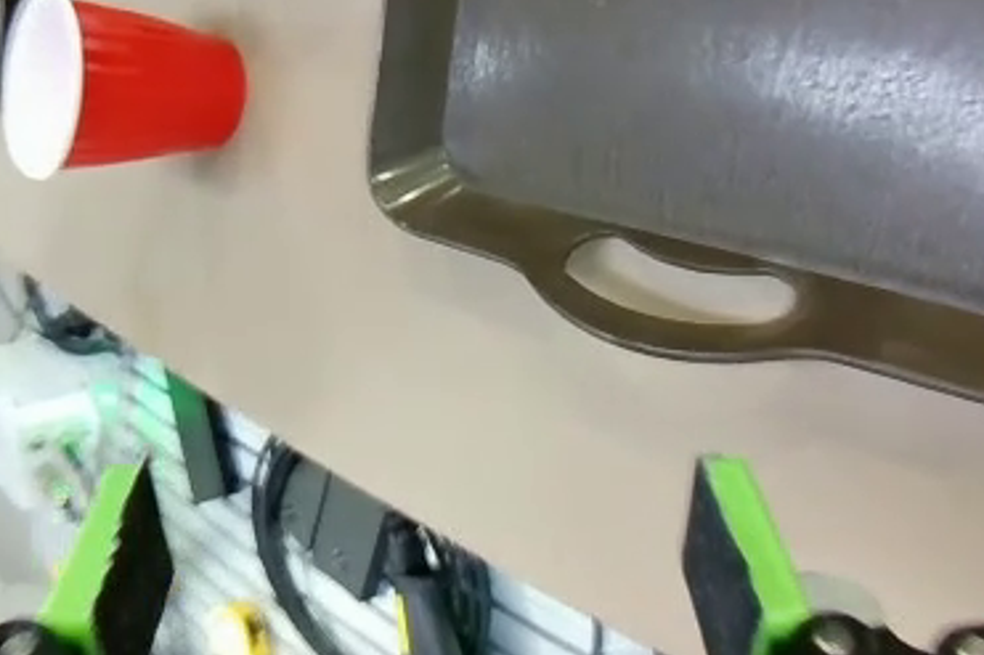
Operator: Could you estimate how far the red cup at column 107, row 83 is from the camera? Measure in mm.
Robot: Roughly 439 millimeters.
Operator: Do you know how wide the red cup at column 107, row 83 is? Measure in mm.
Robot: Roughly 79 millimeters.
